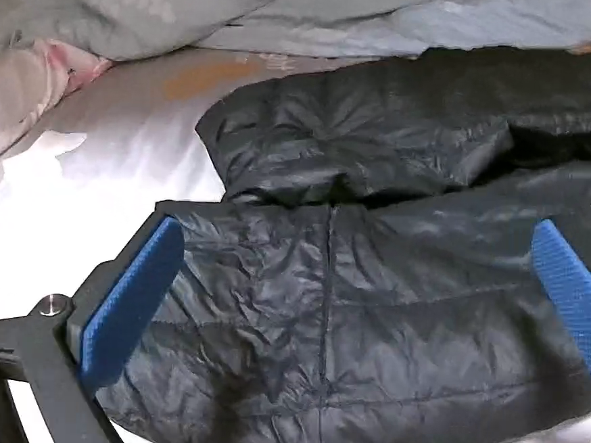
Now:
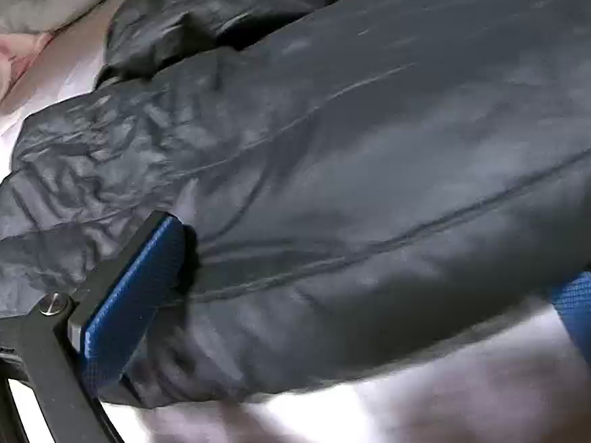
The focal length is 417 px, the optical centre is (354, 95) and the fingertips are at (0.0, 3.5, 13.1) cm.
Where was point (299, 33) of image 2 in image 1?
[429, 217]
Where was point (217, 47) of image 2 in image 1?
[356, 203]
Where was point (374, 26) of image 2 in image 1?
[487, 235]
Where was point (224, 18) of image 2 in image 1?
[370, 184]
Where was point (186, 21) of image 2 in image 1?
[340, 178]
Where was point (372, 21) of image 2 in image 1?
[487, 230]
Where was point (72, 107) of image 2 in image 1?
[218, 216]
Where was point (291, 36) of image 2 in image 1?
[421, 217]
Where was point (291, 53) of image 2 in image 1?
[423, 233]
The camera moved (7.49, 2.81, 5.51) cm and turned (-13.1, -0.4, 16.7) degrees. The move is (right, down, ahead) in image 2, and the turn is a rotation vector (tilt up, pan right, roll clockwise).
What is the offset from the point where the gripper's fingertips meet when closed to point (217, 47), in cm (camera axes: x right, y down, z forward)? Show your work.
In image 1: (356, 203)
Lens distortion: small
Without the rotation = (356, 203) rotated by (13.1, 0.4, -16.7) degrees = (375, 101)
Parallax in x = 375 - 217 = 158 px
Pixels from centre = 375 - 354 = 21 px
Depth = (focal length · move right - pixels from centre · move ahead) / parallax = (417 · 7.49 - 21 · 5.51) / 158 = (3123.33 - 115.71) / 158 = 3007.62 / 158 = 19.0 cm
Right of the camera ≈ -6.5 cm
Down from the camera ≈ -2.3 cm
From the fingertips = (right, down, depth) - fingertips = (-6.5, -2.3, 19.0) - (0.0, 3.5, 13.1) = (-6.5, -5.8, 5.9) cm
Would the fingertips close on that exact spot? no
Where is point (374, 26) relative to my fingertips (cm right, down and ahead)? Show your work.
In image 1: (487, 235)
Lens distortion: too large to triangulate
Estimated depth ≈ 13.6 cm
Right of the camera = (x - centre x) · depth / focal length = (374 - 354) · 13.6 / 417 = 0.7 cm
Down from the camera = (y - centre y) · depth / focal length = (26 - 95) · 13.6 / 417 = -2.3 cm
From the fingertips = (right, down, depth) - fingertips = (0.7, -2.3, 13.6) - (0.0, 3.5, 13.1) = (0.7, -5.8, 0.5) cm
Would the fingertips close on that exact spot? no
